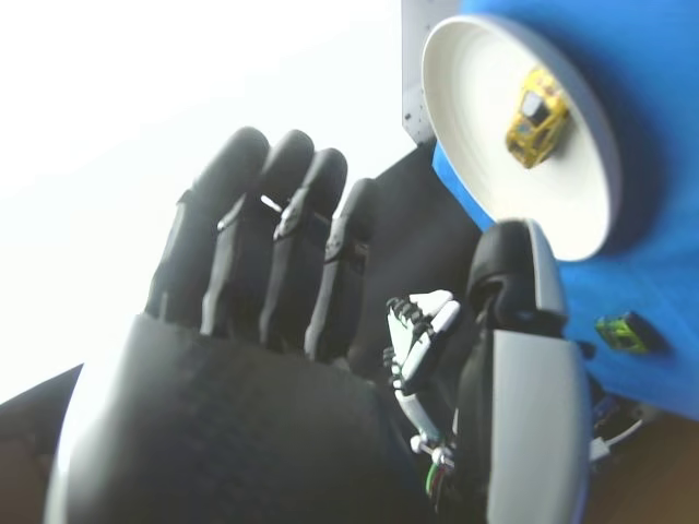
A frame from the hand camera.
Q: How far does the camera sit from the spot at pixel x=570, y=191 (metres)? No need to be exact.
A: Around 0.24m.
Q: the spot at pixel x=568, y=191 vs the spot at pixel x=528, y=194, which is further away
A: The spot at pixel x=528, y=194.
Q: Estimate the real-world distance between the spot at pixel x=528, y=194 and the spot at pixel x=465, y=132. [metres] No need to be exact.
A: Around 0.07m.
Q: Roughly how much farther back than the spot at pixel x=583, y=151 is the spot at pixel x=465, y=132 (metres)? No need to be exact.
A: Around 0.09m.
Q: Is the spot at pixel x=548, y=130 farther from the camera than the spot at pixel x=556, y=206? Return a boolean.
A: False
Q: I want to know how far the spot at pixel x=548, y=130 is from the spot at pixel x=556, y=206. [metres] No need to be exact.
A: Around 0.07m.
